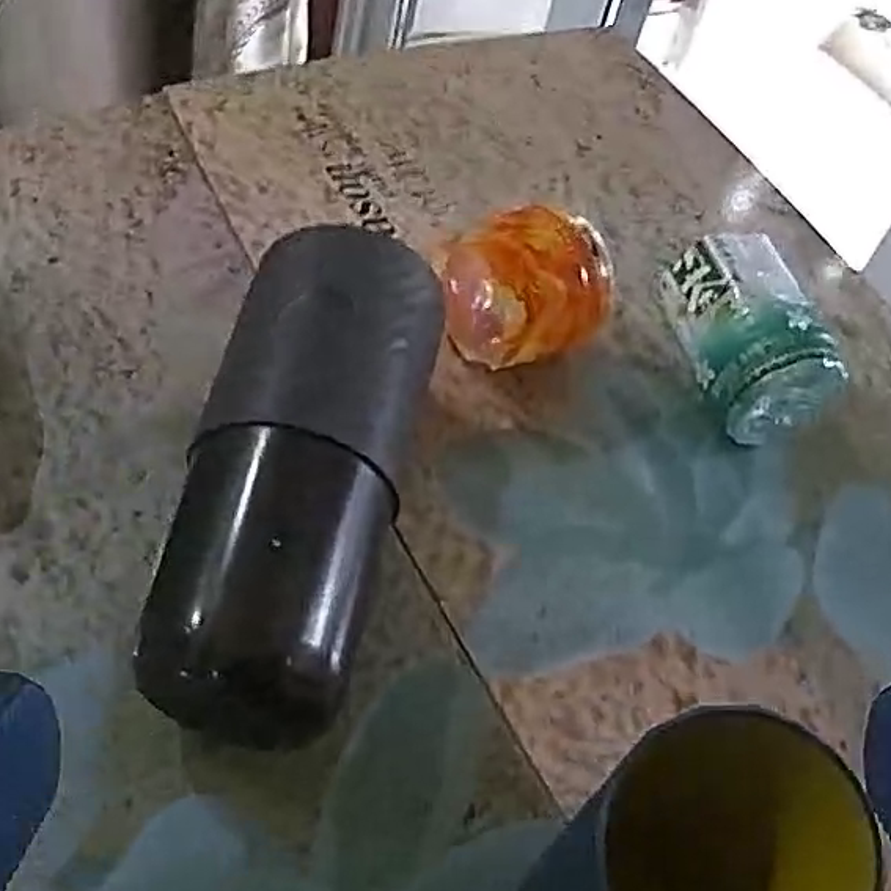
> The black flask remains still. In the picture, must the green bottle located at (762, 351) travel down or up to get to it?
down
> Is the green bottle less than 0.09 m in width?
Yes.
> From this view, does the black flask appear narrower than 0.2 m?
Yes.
